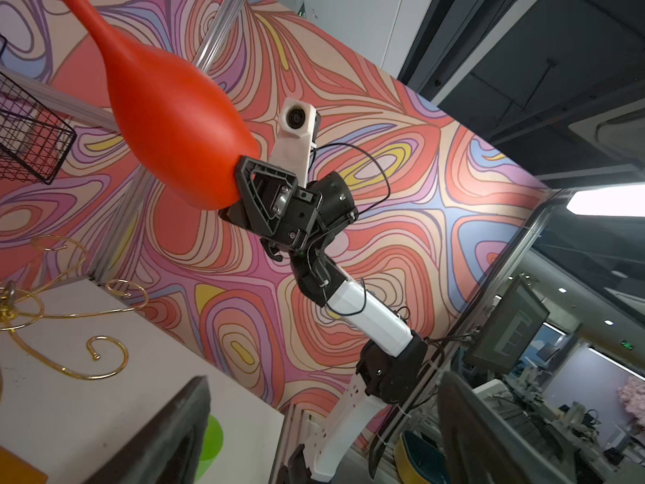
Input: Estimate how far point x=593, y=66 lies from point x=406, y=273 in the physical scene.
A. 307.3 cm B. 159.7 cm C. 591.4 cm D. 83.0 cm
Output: A
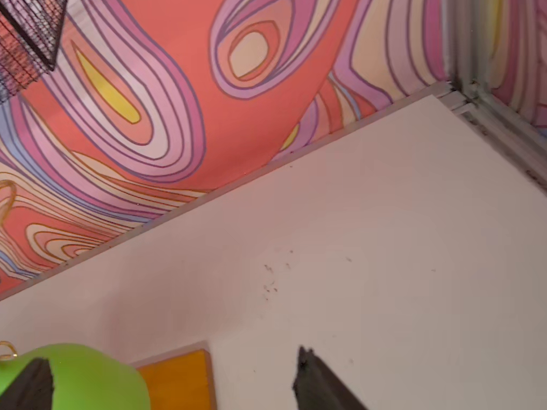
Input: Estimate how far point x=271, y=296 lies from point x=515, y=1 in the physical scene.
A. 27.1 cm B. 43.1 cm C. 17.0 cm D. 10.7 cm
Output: B
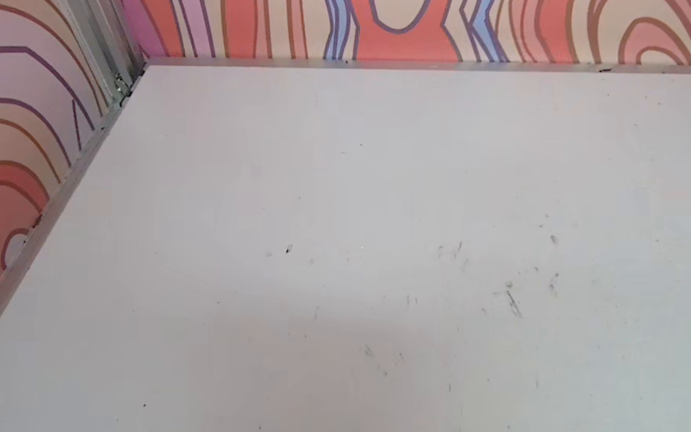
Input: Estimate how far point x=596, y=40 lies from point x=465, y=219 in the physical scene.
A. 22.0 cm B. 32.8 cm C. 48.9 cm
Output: A
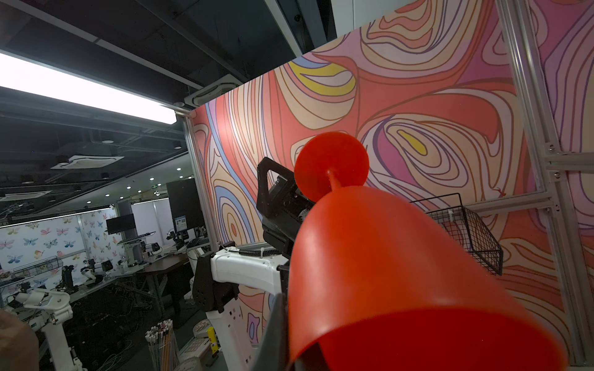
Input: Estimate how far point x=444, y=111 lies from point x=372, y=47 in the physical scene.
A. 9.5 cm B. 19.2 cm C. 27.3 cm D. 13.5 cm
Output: C
